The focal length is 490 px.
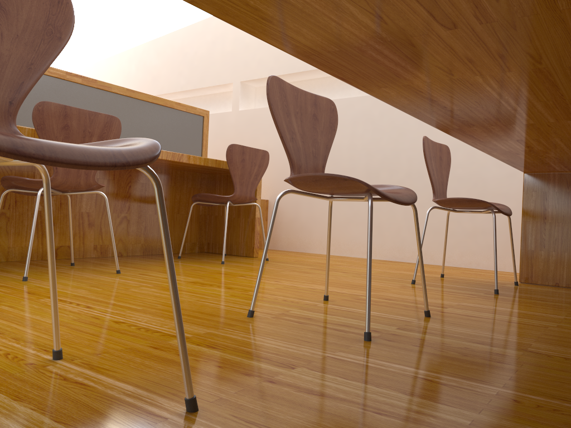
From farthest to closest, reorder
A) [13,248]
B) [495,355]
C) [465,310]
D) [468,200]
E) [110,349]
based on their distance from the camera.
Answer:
[13,248] > [468,200] > [465,310] > [495,355] > [110,349]

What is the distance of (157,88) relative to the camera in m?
5.07

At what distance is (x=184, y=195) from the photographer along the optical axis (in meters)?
3.37

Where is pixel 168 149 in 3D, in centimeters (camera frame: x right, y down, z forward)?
(-78, -43, 330)

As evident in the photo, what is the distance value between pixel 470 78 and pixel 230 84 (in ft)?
12.6

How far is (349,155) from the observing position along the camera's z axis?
3.75 meters

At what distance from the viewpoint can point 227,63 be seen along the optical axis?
14.8 feet

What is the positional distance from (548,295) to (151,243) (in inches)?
88.2

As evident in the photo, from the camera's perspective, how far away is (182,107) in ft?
11.0

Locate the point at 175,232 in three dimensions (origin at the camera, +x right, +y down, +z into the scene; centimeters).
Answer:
(-73, 13, 331)

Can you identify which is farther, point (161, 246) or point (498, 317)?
point (161, 246)

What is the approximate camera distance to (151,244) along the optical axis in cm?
315

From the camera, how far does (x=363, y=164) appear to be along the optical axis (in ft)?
12.1

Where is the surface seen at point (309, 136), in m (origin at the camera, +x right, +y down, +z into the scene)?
(0.07, -0.24, 1.56)

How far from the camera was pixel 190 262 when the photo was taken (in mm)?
2776

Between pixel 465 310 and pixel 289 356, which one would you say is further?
pixel 465 310

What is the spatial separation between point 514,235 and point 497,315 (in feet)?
5.47

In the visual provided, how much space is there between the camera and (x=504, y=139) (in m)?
1.55

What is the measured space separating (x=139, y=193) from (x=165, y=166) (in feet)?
0.75

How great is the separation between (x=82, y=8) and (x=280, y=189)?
3.95 meters

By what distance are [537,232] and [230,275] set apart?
153 centimetres

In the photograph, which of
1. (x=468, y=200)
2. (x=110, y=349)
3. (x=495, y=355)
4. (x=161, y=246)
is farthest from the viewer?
(x=161, y=246)
